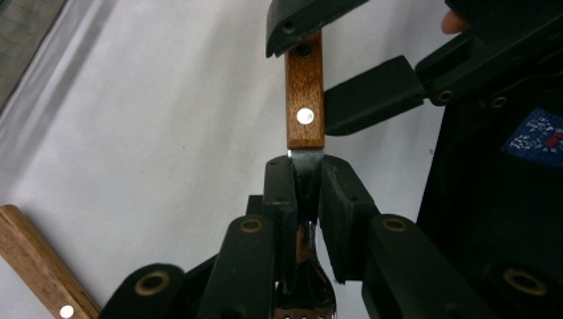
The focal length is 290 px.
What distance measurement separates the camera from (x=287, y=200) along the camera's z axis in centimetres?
7.1

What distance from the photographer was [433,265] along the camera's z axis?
2.13 inches

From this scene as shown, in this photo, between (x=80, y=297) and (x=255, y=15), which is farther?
(x=255, y=15)

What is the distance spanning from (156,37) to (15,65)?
7.4 cm

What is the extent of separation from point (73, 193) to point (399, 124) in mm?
193

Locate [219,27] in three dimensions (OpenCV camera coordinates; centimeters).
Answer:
(-3.9, -8.3, 18.1)

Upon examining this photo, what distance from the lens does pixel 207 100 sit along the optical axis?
172 mm

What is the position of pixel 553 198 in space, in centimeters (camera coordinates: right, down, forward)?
(18.5, 2.6, 19.5)

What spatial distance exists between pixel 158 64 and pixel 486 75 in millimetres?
165

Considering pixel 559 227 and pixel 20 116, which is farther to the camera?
pixel 559 227

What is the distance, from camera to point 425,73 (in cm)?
11.1

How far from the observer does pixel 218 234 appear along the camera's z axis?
0.160m

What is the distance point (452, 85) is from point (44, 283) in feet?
0.650

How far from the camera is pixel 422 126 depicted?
18.1 cm

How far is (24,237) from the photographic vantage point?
0.139 meters

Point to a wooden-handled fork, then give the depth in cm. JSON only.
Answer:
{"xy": [304, 100], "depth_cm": 9.0}

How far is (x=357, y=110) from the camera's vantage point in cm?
11.2

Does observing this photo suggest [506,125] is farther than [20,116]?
Yes
